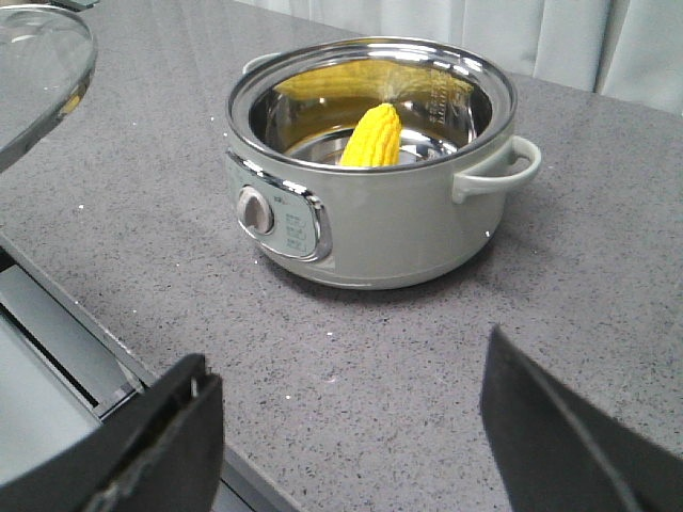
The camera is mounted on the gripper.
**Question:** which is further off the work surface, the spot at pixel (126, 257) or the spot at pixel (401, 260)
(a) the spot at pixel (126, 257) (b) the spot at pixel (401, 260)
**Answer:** (b)

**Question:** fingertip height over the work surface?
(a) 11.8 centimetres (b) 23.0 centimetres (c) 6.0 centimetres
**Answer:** (b)

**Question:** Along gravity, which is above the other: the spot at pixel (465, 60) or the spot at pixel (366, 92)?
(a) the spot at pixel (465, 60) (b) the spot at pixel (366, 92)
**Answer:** (a)

